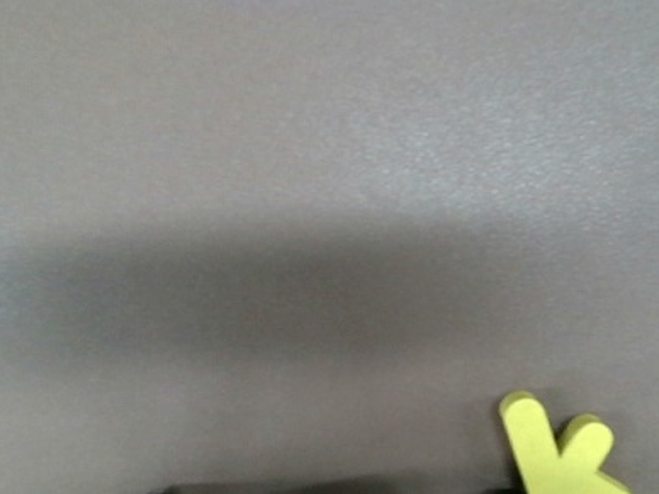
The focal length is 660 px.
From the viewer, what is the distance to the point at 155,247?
5.91 inches

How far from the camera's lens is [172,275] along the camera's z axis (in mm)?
150

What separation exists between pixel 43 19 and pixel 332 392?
0.343 ft

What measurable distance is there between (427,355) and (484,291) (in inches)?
0.75

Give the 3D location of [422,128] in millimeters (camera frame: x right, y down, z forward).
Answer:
(20, -26, 143)

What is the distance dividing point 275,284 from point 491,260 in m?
0.048

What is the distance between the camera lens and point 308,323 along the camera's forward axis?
147mm

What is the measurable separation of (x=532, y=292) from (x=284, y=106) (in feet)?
0.223

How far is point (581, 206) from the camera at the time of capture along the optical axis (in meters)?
0.140

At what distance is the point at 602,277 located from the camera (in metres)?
0.140

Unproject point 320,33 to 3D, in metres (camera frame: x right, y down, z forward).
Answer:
(-0.002, -0.046, 0.145)

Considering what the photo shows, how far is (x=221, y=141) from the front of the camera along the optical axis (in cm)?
14.8

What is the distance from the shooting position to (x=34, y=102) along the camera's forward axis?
0.152 metres

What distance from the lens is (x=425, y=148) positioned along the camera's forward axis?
0.143m

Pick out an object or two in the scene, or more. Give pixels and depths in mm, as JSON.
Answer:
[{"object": "yellow letter", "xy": [569, 472], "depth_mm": 135}]
